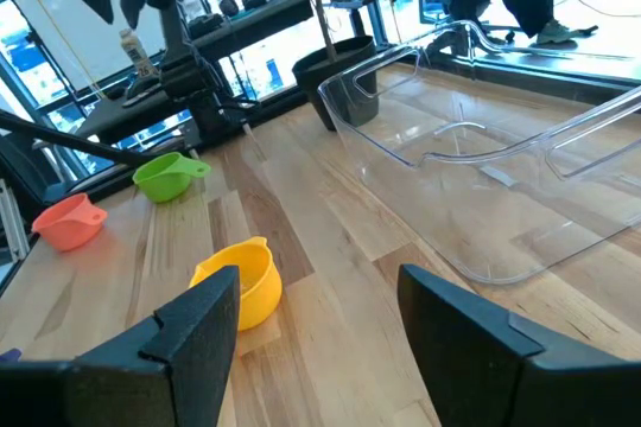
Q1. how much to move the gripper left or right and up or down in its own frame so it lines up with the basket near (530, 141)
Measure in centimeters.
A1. It's 10.7 centimeters right and 2.4 centimeters up.

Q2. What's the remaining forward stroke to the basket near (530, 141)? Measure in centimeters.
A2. Approx. 9.0 centimeters.

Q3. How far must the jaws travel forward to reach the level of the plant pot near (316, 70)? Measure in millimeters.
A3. Estimated 438 millimeters.

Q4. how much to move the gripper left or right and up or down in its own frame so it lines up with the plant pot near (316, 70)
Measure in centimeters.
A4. Shift 2.6 centimeters right and 5.7 centimeters up.

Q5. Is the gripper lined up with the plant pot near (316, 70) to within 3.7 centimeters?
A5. no

